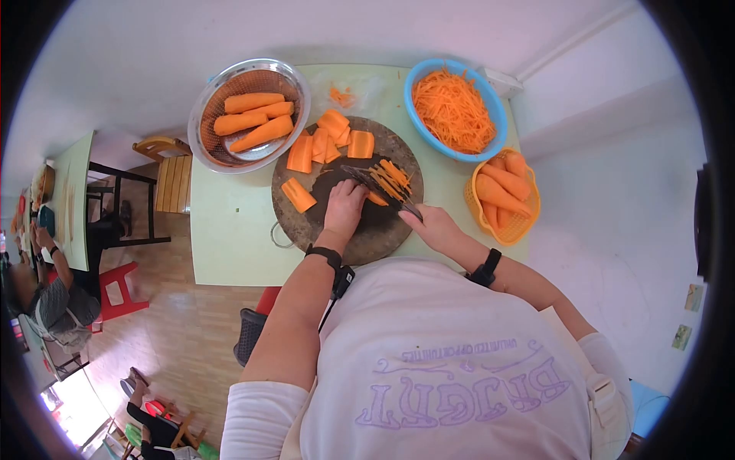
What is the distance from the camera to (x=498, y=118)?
49.3 centimetres

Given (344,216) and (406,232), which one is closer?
(344,216)

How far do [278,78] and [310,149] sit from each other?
218mm

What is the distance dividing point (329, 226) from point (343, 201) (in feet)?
0.207

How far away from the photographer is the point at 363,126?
0.517m

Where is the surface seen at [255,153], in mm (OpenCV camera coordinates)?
(-247, -171, 530)

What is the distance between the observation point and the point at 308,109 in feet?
1.463

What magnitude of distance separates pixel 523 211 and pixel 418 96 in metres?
0.410

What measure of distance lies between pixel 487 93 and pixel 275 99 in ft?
1.839

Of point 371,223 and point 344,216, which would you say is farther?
point 371,223

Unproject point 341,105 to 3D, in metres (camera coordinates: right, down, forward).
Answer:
(-0.033, -0.289, 0.528)

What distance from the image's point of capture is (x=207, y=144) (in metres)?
0.462

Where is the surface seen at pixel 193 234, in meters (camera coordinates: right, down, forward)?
(-0.411, 0.030, 0.498)

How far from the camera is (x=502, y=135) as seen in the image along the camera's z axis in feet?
1.616

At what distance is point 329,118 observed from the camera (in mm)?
493

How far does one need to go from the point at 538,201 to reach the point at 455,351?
22.99 inches

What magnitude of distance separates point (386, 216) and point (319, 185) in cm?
16.5

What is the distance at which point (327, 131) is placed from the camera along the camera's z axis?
0.493 metres

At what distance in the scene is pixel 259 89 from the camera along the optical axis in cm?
51.5

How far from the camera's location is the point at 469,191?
528 millimetres
